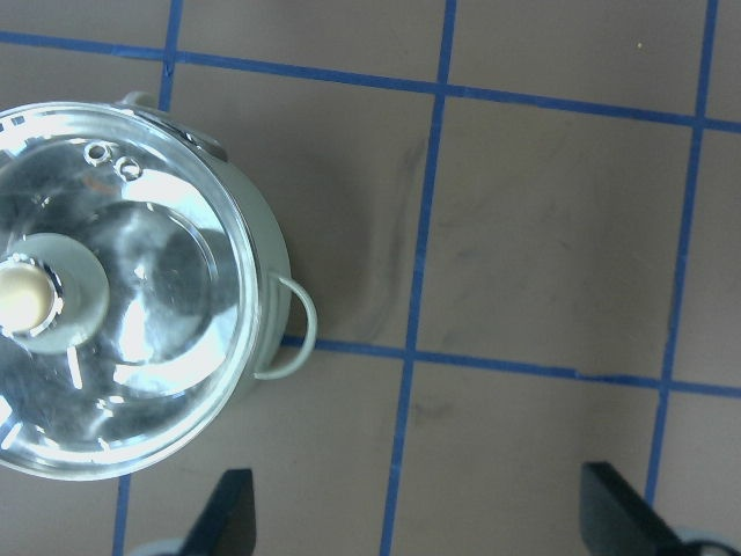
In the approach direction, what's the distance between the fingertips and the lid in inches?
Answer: About 8.5in
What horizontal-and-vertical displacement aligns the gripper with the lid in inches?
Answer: Left by 7.2in / up by 0.5in
